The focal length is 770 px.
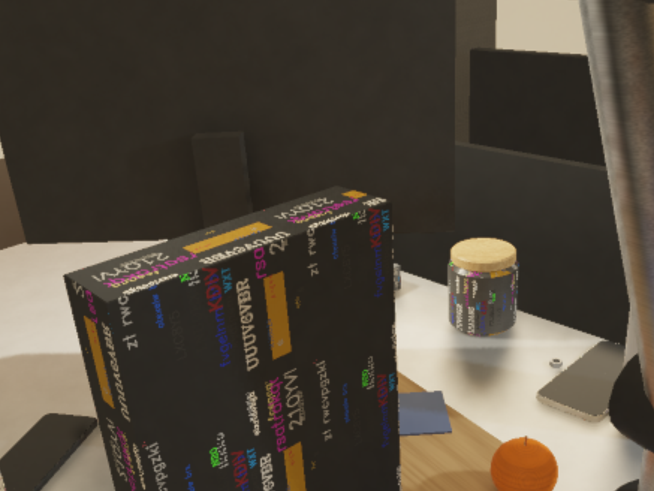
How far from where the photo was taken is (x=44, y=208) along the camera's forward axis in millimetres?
955

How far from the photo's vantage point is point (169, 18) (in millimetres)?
855

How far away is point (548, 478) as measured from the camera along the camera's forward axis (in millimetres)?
657

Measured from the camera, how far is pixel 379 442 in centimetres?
57.8

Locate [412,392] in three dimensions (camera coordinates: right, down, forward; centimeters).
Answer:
(9.7, 16.7, 86.0)

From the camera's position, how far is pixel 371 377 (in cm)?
55.4

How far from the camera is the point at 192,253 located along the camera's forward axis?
0.457 m

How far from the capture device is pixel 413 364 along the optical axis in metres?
0.928

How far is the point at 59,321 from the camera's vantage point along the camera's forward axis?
1111 millimetres

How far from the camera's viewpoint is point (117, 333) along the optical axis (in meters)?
0.409
